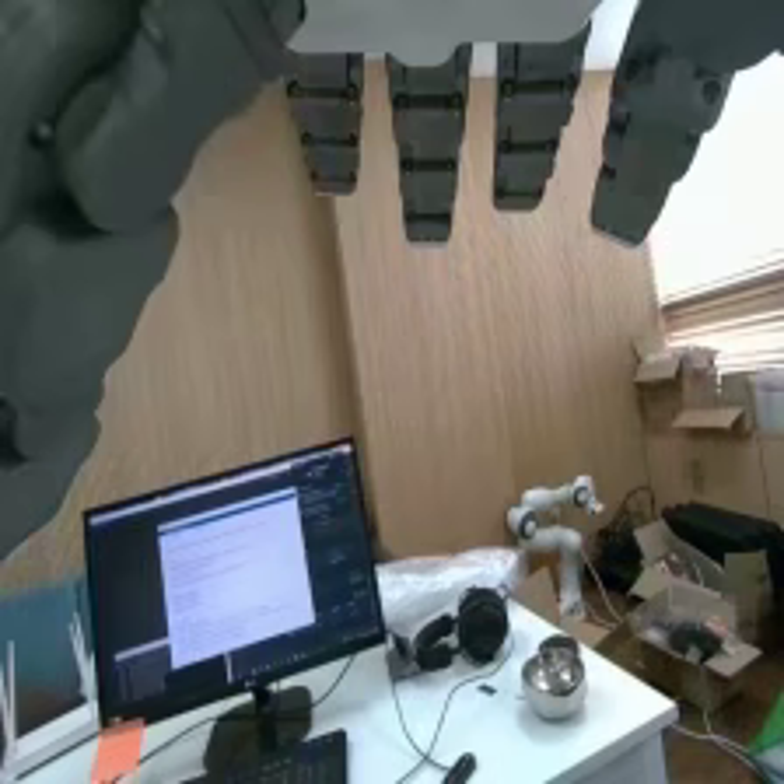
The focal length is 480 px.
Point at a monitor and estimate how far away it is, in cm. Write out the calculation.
Location: (250, 579)
Edge pixels: (97, 622), (370, 546)
Size in pixels = sqrt((370 - 97)**2 + (622 - 546)**2) = 283 px
Actual size ~ 52.4 cm
Depth = focal length * actual size / size in pixels = 480 * 52.4 / 283 = 88.9 cm
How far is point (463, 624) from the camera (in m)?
1.017
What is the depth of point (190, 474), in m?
2.439
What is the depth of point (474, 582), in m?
1.129
